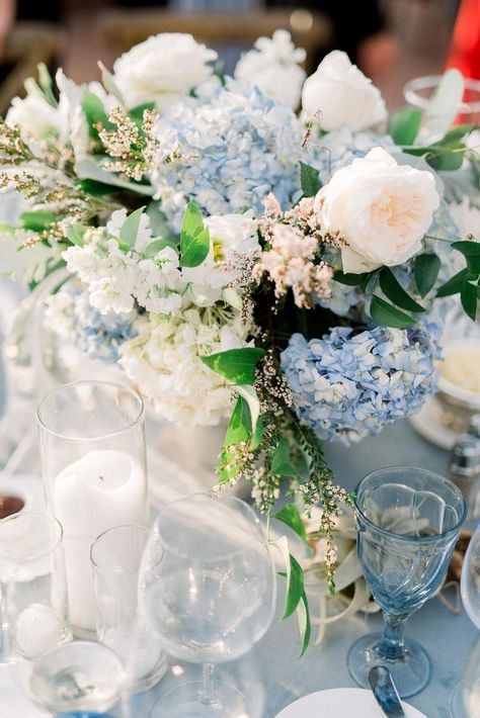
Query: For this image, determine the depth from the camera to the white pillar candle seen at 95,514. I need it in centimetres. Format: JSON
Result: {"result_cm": 96.6}
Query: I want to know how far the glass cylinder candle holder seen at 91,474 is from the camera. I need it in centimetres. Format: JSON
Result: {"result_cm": 96.4}
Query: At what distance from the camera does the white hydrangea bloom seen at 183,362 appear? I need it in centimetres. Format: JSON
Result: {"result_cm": 98.7}
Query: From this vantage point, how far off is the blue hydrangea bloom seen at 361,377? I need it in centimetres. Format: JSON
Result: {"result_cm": 95.9}
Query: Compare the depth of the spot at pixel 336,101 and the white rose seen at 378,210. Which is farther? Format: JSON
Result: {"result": "spot at pixel 336,101"}
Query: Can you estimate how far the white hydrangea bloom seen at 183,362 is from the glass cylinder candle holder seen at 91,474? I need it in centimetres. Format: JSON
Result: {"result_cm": 11.5}
